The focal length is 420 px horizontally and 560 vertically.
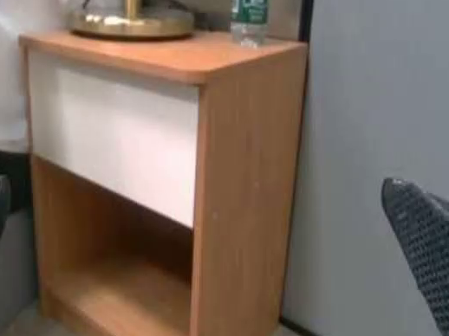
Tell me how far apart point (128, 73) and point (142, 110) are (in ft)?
0.13

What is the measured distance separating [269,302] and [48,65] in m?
0.51

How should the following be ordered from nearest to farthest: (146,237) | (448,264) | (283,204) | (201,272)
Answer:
1. (448,264)
2. (201,272)
3. (283,204)
4. (146,237)

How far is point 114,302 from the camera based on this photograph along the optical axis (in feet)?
2.64

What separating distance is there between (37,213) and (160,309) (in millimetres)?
273

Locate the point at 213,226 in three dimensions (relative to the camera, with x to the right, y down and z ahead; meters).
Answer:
(-0.017, 0.058, 0.560)

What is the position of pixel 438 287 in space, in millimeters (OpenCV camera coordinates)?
(51, 22, 111)

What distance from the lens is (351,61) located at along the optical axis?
72.9 cm

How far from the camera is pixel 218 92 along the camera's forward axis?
512 millimetres

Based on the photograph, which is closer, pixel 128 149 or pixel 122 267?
pixel 128 149

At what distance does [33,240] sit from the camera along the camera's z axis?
804 millimetres

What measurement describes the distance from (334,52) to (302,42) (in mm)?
56

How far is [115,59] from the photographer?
0.53 m

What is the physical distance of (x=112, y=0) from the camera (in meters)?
0.84

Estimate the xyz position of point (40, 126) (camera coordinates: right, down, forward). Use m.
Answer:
(-0.306, -0.053, 0.669)

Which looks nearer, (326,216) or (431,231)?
(431,231)

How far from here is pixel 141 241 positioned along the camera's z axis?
3.264 feet

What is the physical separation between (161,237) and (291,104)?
454 mm

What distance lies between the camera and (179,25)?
683 millimetres

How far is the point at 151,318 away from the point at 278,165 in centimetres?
31.7

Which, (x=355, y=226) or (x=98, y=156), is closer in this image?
(x=98, y=156)

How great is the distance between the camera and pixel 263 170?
2.174ft

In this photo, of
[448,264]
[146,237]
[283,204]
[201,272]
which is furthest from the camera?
[146,237]
